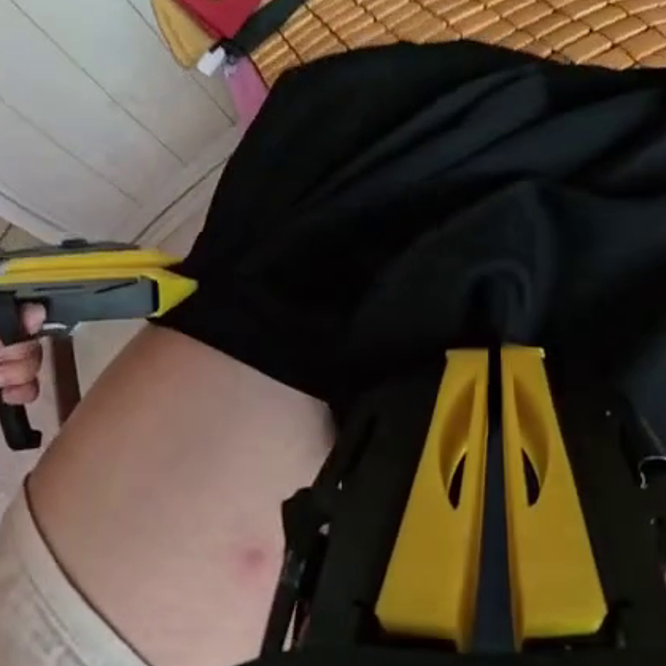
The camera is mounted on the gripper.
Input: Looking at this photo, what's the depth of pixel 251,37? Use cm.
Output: Approximately 44.6 centimetres
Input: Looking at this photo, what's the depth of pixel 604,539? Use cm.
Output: Approximately 5.7 centimetres
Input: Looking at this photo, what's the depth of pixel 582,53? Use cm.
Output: Approximately 26.3 centimetres
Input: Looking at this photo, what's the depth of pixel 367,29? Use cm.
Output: Approximately 37.1 centimetres
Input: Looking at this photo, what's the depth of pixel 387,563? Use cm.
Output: Approximately 6.6 centimetres
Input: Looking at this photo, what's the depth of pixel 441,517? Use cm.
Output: Approximately 7.1 centimetres
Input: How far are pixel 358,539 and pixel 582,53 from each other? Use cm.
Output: Approximately 35.9 centimetres
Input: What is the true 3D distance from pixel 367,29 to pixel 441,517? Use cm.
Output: Approximately 43.5 centimetres
